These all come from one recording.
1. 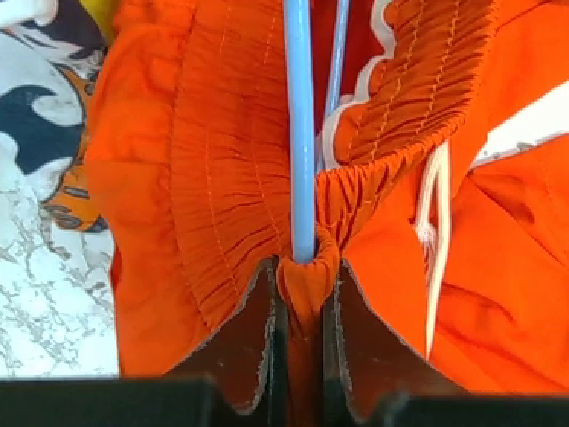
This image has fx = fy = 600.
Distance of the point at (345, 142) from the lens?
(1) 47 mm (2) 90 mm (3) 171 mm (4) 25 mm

3

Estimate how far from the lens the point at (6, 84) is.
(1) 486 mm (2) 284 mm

2

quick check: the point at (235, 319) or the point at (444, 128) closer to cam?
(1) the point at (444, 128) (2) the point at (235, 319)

2

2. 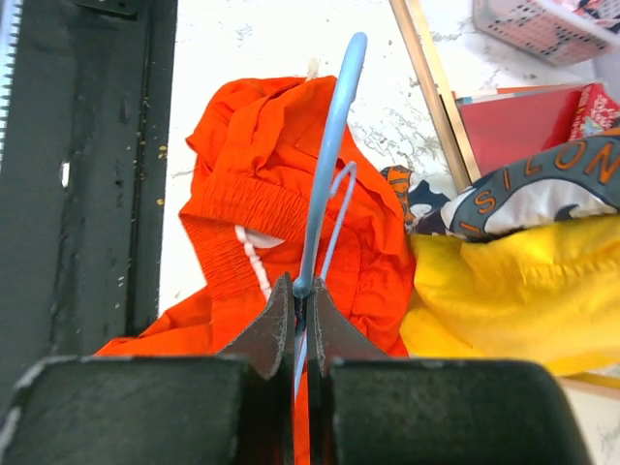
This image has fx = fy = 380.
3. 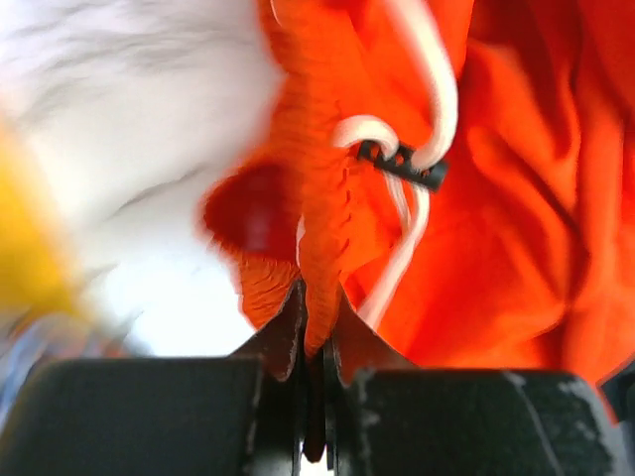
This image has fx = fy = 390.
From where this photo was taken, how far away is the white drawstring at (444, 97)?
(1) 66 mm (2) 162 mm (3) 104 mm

2

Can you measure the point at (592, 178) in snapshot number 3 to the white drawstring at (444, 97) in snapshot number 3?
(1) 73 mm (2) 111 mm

1

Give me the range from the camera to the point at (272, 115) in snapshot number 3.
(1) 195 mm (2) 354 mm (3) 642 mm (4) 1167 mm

1

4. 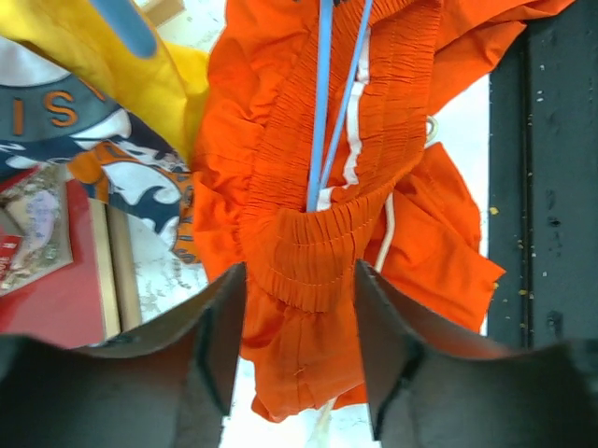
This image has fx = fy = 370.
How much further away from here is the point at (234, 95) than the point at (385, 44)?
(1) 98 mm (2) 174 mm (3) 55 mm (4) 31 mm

3

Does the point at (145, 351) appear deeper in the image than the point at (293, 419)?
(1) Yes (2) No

2

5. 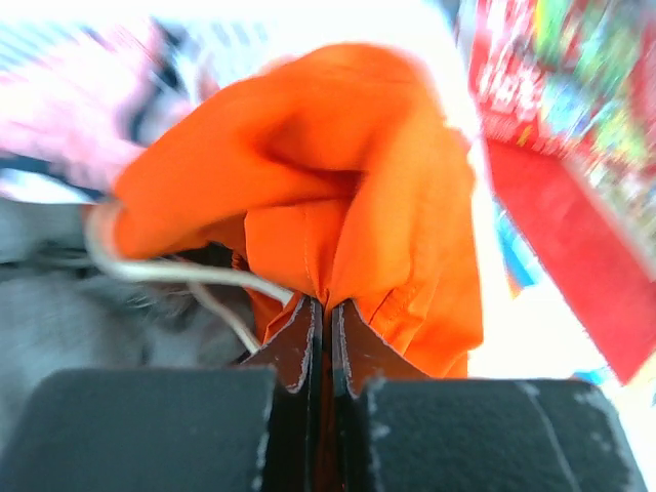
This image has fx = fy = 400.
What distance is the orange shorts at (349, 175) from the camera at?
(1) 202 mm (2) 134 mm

2

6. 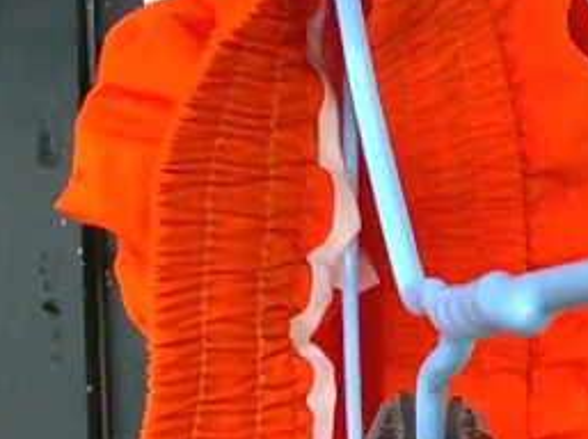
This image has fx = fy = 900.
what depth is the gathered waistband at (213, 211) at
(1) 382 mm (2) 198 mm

2

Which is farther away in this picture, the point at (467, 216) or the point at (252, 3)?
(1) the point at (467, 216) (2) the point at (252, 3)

1

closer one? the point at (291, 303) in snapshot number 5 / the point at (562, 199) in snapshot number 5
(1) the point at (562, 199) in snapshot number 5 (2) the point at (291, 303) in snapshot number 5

2

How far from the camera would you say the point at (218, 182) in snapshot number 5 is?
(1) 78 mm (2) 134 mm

2

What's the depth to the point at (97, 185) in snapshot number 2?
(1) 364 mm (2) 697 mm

1

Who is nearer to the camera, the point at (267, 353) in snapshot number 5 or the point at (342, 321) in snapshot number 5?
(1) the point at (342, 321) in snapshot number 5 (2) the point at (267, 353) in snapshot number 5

2

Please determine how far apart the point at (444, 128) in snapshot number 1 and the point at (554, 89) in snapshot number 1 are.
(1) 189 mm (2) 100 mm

1

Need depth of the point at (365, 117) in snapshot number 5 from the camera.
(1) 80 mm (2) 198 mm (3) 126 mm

3

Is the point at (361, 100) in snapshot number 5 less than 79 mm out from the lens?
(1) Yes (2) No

2

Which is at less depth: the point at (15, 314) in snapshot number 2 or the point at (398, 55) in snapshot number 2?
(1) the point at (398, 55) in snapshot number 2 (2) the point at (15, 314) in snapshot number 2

2

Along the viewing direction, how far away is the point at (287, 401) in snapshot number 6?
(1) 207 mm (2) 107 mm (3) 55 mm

1

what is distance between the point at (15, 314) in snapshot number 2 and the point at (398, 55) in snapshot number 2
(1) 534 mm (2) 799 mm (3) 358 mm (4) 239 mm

1

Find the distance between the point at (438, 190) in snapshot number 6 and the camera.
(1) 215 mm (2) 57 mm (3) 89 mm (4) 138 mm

1

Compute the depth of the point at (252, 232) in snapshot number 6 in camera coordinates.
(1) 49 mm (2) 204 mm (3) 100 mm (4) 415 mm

2

